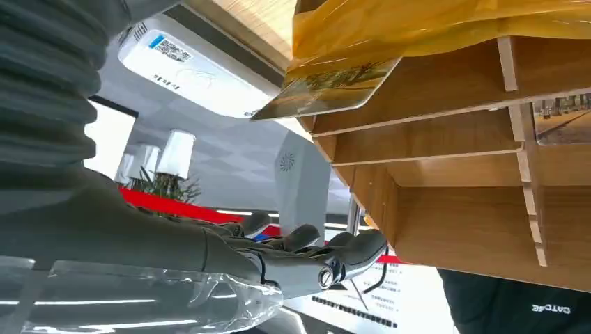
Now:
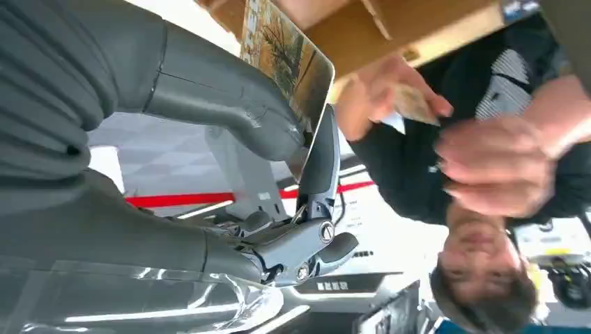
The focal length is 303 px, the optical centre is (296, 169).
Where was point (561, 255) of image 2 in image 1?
out of view
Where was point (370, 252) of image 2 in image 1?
[393, 324]
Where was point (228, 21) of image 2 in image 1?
[349, 170]
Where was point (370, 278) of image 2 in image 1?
out of view
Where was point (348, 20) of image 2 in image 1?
[490, 204]
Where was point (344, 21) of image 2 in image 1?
[484, 202]
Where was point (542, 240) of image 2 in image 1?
out of view
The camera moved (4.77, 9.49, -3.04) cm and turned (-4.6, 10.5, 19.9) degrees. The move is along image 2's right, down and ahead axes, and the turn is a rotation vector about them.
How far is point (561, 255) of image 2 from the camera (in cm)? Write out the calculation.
Same point in image 1: out of view, so can't triangulate
Estimated depth ~ 141.9 cm
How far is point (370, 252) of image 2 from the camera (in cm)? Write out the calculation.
Same point in image 1: (393, 324)
Lens distortion: small
With the camera's turn undone = (393, 324) rotated by (4.6, -10.5, -19.9) degrees = (372, 259)
Parallax in y = 259 - 252 = 7 px, too small to triangulate
Estimated depth ~ 518.2 cm
